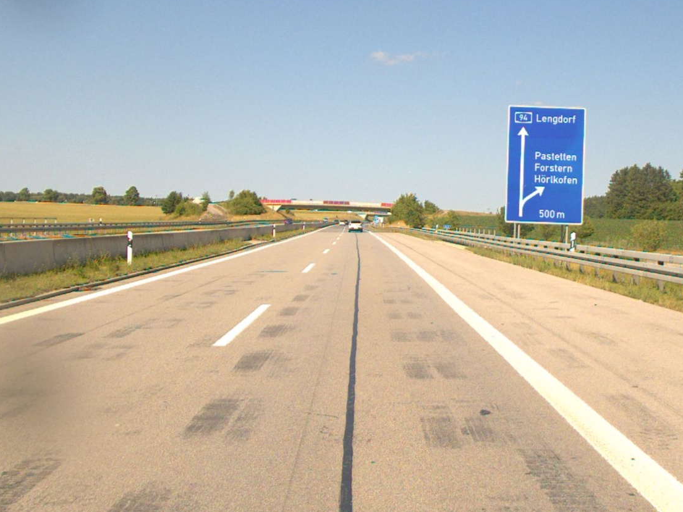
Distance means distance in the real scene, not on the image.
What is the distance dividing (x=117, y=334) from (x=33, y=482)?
801 centimetres

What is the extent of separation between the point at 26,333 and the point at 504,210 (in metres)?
37.5

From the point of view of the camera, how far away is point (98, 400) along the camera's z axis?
890 centimetres

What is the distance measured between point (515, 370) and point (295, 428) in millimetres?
3588

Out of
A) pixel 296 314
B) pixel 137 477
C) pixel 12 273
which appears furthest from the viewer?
pixel 12 273

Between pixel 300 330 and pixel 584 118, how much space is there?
1493 inches

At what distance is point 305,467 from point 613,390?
158 inches

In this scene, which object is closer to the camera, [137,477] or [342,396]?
[137,477]

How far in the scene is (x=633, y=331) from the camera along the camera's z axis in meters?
14.4

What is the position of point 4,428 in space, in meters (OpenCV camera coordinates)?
(-2.52, 1.24, 7.68)

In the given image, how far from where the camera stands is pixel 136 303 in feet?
62.9

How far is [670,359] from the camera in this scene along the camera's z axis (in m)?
11.4

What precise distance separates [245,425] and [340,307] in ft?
35.4

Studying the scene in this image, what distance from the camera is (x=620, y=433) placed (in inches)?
299

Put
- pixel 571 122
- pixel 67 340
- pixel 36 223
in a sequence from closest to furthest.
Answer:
pixel 67 340 < pixel 571 122 < pixel 36 223

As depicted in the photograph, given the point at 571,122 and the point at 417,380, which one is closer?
the point at 417,380

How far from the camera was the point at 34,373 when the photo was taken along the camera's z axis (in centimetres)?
1046

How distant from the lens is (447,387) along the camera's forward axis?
9559 mm

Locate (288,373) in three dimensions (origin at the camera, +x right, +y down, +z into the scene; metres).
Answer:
(-0.54, 1.15, 10.36)

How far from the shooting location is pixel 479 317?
55.2ft

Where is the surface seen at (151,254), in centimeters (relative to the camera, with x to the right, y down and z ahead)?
(-681, -5, 3634)

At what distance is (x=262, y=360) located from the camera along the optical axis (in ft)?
37.0

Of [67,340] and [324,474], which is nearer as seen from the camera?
[324,474]
